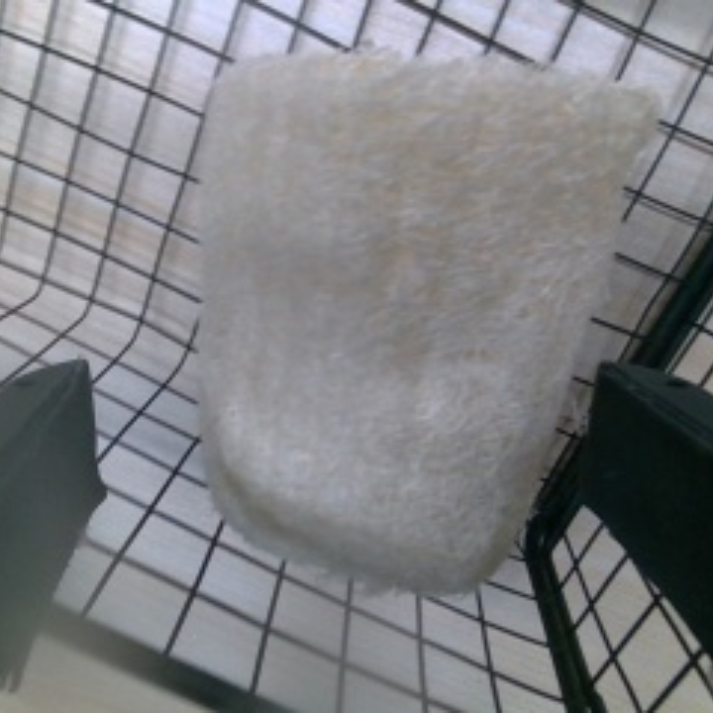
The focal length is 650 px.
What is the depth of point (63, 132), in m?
0.149
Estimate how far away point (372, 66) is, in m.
0.074
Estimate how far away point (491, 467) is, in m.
0.093
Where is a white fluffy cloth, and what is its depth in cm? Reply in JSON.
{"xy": [411, 313], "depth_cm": 8.3}
